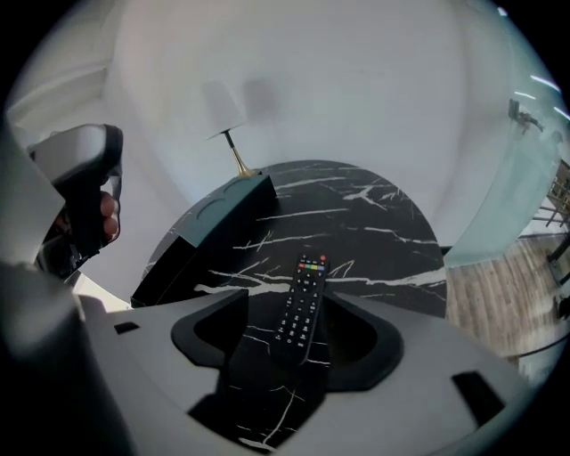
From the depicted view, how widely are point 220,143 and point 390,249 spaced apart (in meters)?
0.750

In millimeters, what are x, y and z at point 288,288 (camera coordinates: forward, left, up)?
(180, -4, -88)

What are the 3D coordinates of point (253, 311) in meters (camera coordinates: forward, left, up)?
(0.168, 0.045, -0.120)

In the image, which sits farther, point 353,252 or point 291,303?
point 353,252

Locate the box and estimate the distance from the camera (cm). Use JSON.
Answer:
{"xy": [219, 207], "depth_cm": 27.7}

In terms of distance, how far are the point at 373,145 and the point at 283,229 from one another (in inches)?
18.02

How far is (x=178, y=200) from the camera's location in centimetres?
103.9

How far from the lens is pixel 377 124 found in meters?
0.340

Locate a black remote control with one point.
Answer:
[303,306]

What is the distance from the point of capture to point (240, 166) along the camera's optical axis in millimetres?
475

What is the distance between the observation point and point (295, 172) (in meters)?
0.451

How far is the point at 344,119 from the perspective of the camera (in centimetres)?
37.0

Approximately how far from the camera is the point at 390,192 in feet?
0.827

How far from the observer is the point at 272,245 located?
24.6 cm

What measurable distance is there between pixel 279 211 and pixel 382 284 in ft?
0.811

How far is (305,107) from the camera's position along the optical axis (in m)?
0.378

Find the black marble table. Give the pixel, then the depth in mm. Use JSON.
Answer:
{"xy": [375, 223], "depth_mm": 212}

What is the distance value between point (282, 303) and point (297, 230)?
0.438 feet

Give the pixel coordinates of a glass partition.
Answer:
[525,187]

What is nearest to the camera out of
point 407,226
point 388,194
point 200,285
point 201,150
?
point 407,226

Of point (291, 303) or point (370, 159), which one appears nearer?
point (291, 303)
